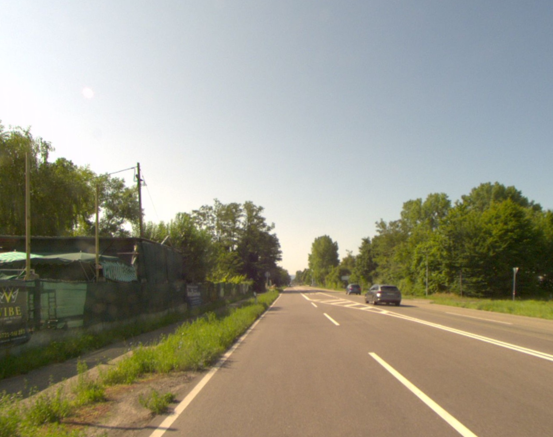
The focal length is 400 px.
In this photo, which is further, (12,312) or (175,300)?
(175,300)

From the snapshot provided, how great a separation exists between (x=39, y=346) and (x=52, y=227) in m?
19.2

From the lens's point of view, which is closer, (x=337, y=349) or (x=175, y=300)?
(x=337, y=349)

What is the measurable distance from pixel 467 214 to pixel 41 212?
40.0 m

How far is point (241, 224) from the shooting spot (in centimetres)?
7797

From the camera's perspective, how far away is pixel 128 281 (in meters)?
14.9

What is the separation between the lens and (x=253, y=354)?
9.16 metres

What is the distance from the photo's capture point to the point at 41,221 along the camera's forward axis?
25.1m

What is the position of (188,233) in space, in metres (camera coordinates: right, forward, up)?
(-5.80, 27.11, -1.06)

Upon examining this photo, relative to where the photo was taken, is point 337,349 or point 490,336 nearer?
point 337,349

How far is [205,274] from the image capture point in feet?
85.2

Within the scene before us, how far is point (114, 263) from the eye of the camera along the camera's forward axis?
46.3 ft

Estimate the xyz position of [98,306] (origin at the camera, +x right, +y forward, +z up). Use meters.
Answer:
(-5.33, 12.03, -2.65)

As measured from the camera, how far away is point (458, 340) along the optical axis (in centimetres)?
1038

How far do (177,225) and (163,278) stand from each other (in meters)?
8.29

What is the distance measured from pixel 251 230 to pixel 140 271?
60010 millimetres

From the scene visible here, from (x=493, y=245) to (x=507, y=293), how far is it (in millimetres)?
4902

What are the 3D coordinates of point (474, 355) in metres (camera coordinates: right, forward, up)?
(4.28, 8.19, -2.93)

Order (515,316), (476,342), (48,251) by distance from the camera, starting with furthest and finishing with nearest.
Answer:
1. (515,316)
2. (48,251)
3. (476,342)

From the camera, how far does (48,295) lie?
31.6 ft

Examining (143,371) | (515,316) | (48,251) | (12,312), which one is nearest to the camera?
(143,371)

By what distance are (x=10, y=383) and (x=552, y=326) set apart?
1714cm

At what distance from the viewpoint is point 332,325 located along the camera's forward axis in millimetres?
15125
